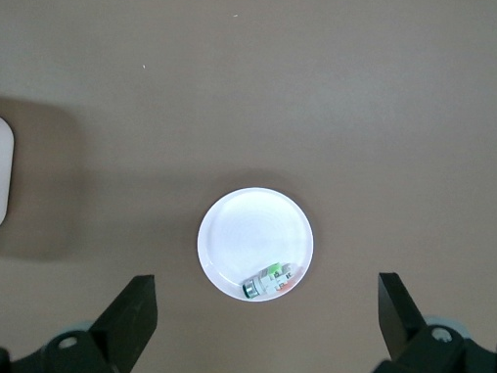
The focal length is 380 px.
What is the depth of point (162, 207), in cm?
61.6
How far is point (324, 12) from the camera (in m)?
0.611
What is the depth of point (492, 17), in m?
0.617
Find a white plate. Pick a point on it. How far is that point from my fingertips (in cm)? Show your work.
Where the fingertips would meet: pixel (266, 281), depth ≈ 16.4 cm
White plate: pixel (255, 240), depth ≈ 61.7 cm
Forward = object depth − fingertip depth = 61.7 − 16.4 = 45.3 cm
Right of the fingertips ≈ -4.8 cm
Down from the fingertips ≈ 9.8 cm
Total distance = √(forward² + right² + down²) = √(45.3² + (-4.8)² + 9.8²) = 46.6 cm
